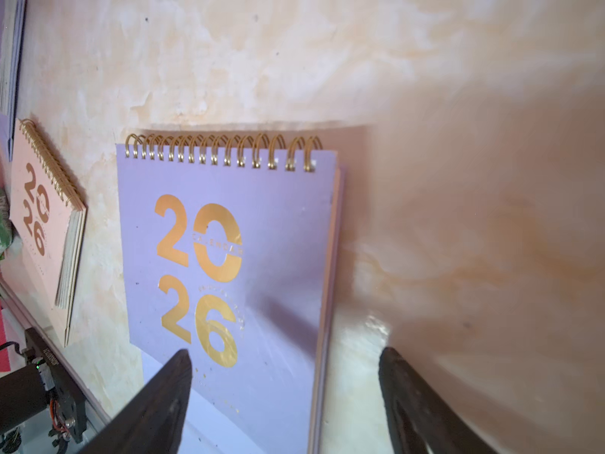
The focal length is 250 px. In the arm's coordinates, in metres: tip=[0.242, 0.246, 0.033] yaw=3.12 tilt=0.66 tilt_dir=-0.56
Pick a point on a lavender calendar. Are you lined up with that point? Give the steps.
Lavender calendar: pixel (232, 252)
Where the gripper would land, going straight down: (302, 345)
Gap right in the picture ≈ -0.036 m
Gap up in the picture ≈ 0.032 m
Picture right, in the arm's axes = (cos(yaw), sin(yaw)) = (cos(3.12), sin(3.12)) = (-1.000, 0.022)
Picture up, in the arm's axes = (-sin(yaw), cos(yaw)) = (-0.022, -1.000)
Move = gap right · picture right + gap up · picture up = -0.036 · (-1.000, 0.022) + 0.032 · (-0.022, -1.000) = (0.035, -0.033) m
Target = tip + move = (0.242, 0.246) + (0.035, -0.033) = (0.277, 0.213) m
Distance to move = √(0.035² + (-0.033)²) = 0.048 m
Lined up (within 0.02 m)? 0.048 ≥ 0.02, so no
